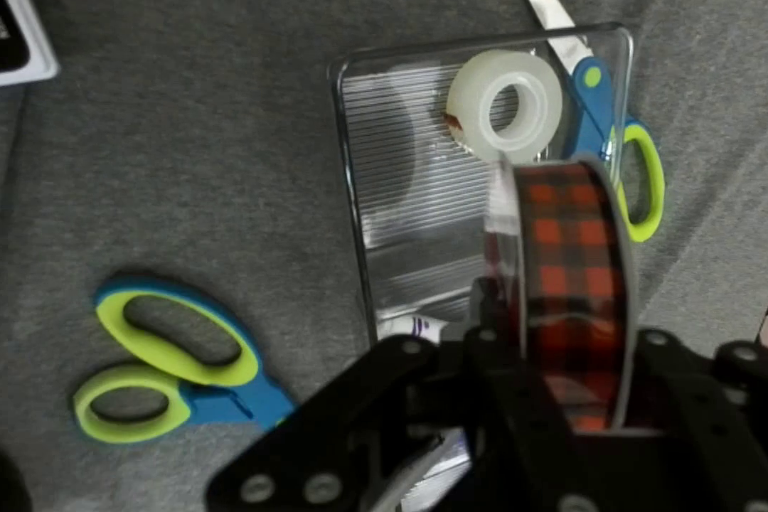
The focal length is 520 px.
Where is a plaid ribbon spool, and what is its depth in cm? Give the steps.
Position in the image: (554, 239)
Edges: (506, 303), (627, 293)
Apparent size = sqrt((627 - 506)**2 + (303 - 293)**2) = 121 px
Actual size ~ 3.2 cm
Depth = focal length * actual size / apparent size = 520 * 3.2 / 121 = 13.8 cm
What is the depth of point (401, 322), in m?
0.296
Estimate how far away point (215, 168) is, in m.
0.225
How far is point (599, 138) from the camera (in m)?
0.294
